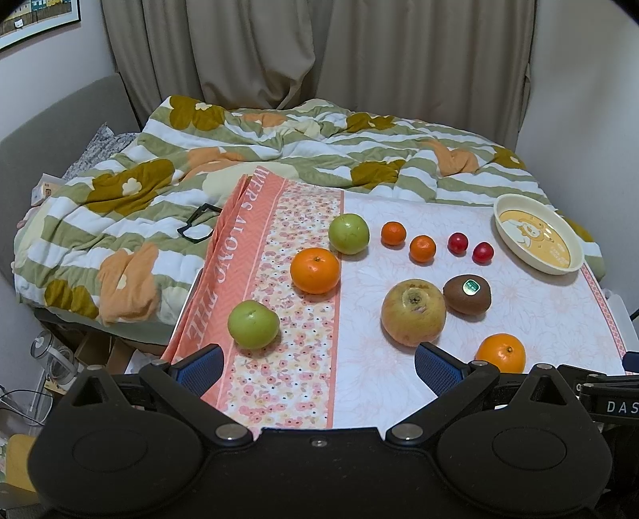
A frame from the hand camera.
the spot at pixel (425, 309) z-depth (inches): 11
depth of the spot at pixel (189, 67) (inches): 44
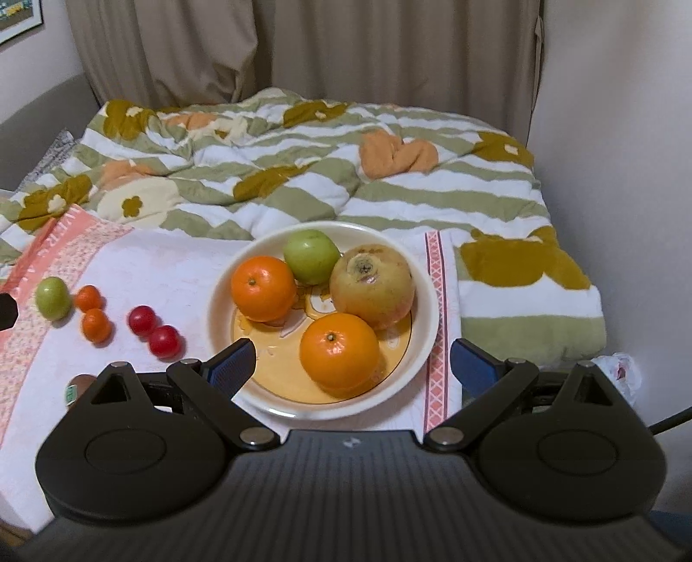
the spot at pixel (514, 124) z-depth (inches): 43
depth of the spot at pixel (593, 263) (inches): 26
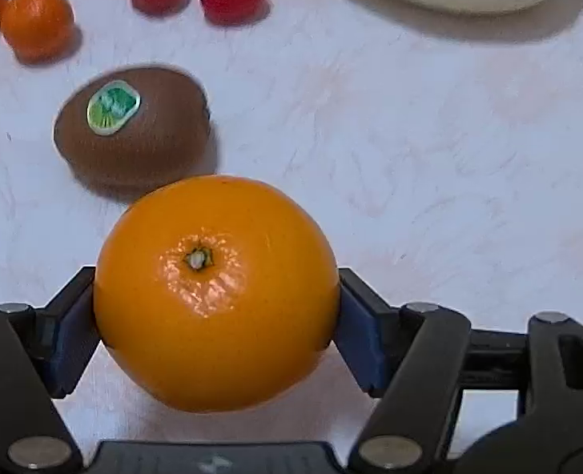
the spot at pixel (358, 353) z-depth (inches): 5
depth of the spot at pixel (207, 335) (inches): 4
